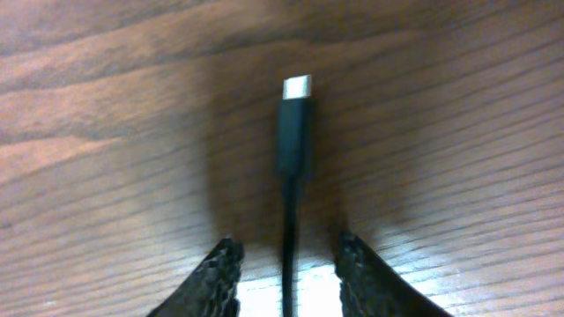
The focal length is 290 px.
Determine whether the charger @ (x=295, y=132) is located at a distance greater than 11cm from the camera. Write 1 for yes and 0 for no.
0
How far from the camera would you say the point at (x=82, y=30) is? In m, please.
0.093m
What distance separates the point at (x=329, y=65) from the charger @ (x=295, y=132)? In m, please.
0.022m
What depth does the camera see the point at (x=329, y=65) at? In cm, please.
8.5cm
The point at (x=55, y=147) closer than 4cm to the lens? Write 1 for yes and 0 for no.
0
